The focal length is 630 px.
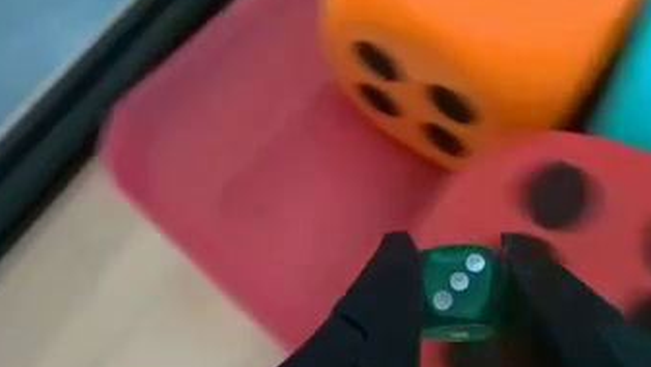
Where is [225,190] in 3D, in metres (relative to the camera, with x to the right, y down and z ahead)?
(-0.036, 0.002, 0.231)

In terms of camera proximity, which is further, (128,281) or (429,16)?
(128,281)

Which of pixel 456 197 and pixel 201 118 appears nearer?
pixel 456 197

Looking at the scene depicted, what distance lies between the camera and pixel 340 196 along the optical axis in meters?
0.23

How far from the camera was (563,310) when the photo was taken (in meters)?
0.07

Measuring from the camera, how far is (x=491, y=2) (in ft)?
0.51

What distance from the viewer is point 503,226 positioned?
0.446 ft

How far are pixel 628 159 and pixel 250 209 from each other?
0.13m

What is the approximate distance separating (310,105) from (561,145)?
0.12 meters

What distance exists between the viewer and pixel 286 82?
0.797 ft

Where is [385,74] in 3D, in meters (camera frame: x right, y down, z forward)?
(0.018, -0.033, 0.184)

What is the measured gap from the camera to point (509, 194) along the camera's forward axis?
0.454ft

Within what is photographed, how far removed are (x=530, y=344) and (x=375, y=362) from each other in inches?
0.69

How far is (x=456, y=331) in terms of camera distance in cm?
9.6

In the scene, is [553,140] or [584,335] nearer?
[584,335]

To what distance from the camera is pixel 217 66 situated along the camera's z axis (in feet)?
0.81
